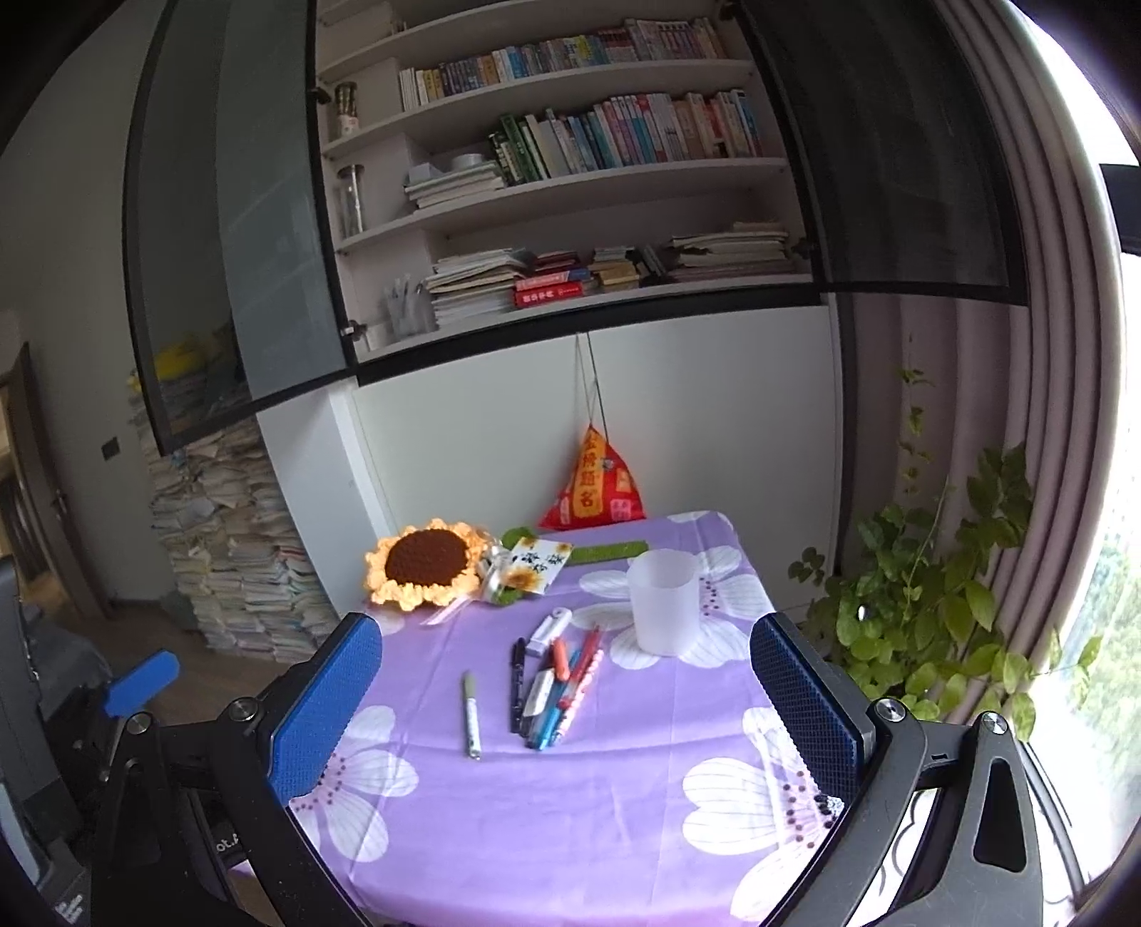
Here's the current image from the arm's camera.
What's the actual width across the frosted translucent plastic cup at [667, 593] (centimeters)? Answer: I'd say 6.9 centimeters.
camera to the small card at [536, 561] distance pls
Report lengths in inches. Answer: It's roughly 24.5 inches from the lens.
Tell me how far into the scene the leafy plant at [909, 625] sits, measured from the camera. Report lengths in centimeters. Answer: Maybe 50.0 centimeters.
